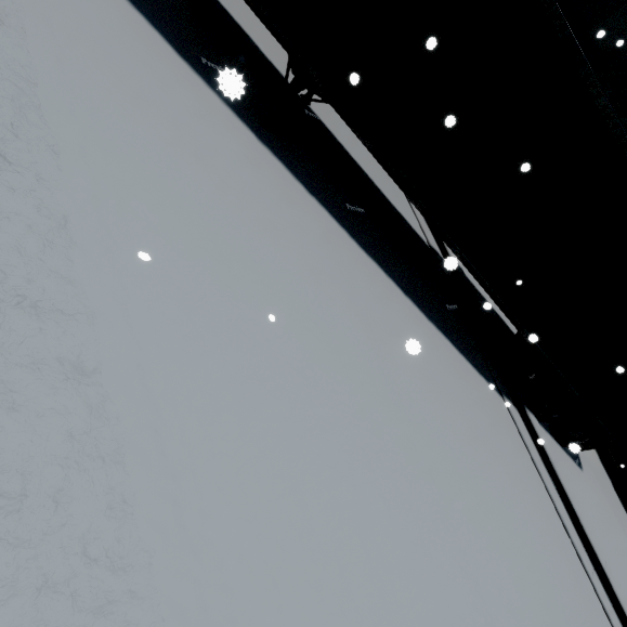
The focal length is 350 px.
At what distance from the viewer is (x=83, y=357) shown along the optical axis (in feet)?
9.90

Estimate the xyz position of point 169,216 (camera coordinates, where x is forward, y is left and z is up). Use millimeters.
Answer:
(4289, 1752, 1183)

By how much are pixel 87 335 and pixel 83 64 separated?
3.63 m

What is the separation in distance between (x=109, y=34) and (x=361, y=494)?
23.3 ft

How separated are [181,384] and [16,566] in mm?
1675

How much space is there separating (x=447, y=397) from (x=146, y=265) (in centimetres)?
584

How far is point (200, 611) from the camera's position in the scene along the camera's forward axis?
2806 mm

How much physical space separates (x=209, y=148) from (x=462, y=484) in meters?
6.91

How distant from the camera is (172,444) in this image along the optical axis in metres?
3.20

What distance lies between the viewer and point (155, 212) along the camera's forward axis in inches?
164

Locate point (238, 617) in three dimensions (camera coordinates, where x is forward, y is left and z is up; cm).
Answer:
(295, 65, -265)

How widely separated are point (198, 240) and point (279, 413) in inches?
93.3

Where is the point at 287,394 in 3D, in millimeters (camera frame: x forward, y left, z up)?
(4293, 321, -1014)

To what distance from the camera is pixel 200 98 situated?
224 inches

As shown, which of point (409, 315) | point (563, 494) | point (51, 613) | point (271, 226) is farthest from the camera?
point (563, 494)

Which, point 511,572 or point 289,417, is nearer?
point 289,417

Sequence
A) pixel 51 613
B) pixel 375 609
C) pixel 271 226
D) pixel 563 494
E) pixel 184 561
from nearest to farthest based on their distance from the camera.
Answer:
1. pixel 51 613
2. pixel 184 561
3. pixel 375 609
4. pixel 271 226
5. pixel 563 494

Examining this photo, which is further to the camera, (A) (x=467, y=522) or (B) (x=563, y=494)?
(B) (x=563, y=494)

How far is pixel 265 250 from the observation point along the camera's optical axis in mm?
5162

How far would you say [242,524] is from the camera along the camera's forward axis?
3.30 m

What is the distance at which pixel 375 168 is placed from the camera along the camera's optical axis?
30.7ft

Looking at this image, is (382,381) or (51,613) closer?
(51,613)

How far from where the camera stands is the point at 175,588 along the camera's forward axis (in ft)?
9.06
